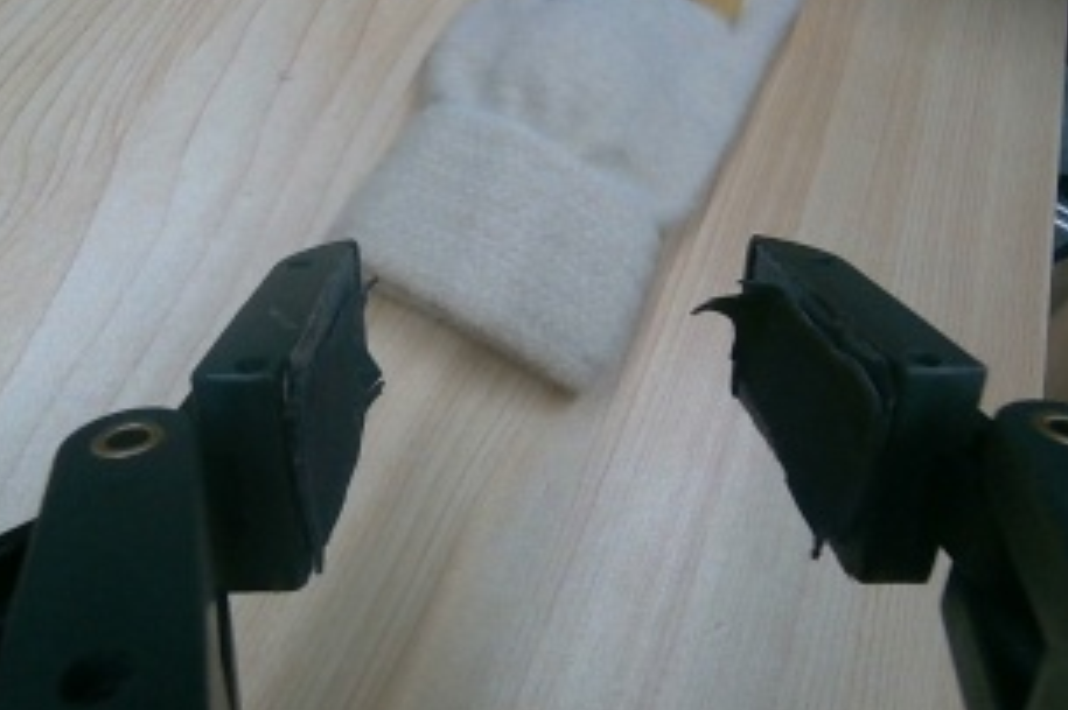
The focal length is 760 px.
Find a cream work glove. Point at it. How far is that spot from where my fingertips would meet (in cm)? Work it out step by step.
Where the fingertips would meet: at (538, 278), depth ≈ 10.8 cm
Cream work glove: at (523, 201), depth ≈ 18.9 cm
Forward = object depth − fingertip depth = 18.9 − 10.8 = 8.1 cm
Right of the fingertips ≈ 0.0 cm
Down from the fingertips ≈ -2.3 cm
Distance = √(forward² + right² + down²) = √(8.1² + 0.0² + (-2.3)²) = 8.4 cm
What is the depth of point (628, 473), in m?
0.182
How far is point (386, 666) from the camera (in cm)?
15.4
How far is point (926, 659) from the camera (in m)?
0.177
